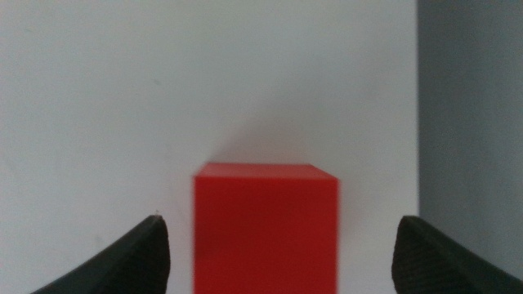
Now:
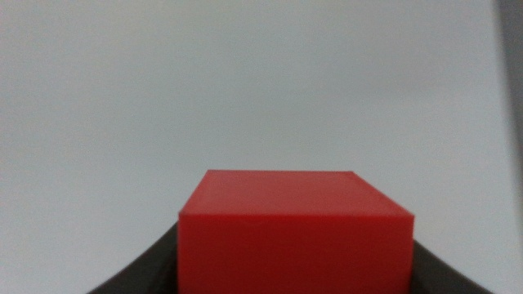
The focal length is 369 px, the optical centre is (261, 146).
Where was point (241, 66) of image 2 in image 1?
[59, 34]
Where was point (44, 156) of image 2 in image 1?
out of view
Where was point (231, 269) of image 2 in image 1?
moved
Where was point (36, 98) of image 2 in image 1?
out of view
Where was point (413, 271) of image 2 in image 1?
on the gripper
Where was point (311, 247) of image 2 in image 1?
moved
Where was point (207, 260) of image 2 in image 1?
moved
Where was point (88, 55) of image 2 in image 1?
out of view
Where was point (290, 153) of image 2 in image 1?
[119, 154]
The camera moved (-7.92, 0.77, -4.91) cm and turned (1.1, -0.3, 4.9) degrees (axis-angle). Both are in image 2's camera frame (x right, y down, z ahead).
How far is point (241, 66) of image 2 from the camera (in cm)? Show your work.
Match in image 1: (59, 34)
Lens distortion: small
Corrected for the turn = (59, 34) rotated by (-1.1, 0.3, -4.9) degrees = (54, 59)
Parallax in x = 54 − 241 = -187 px
Pixels from centre = 54 − 261 = -207 px
Depth = (focal length × move right − pixels from centre × move ahead) / parallax = (369 × (-7.92) − (-207) × (-4.91)) / (-187) = (-2922.48 − 1016.37) / (-187) = -3938.85 / (-187) = 21.1 cm
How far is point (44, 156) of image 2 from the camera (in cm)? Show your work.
Match in image 1: out of view, so can't triangulate
Estimated depth ≈ 20.6 cm
